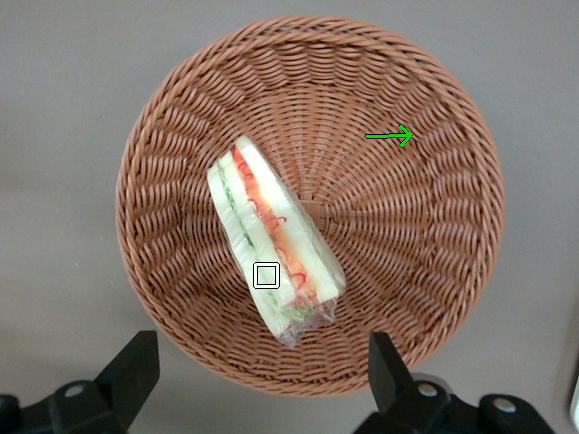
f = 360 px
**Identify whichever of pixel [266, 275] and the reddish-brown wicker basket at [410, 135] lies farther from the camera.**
I'd go with the reddish-brown wicker basket at [410, 135].

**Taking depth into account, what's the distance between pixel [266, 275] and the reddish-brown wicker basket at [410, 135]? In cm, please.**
Around 17.3 cm, point to point.

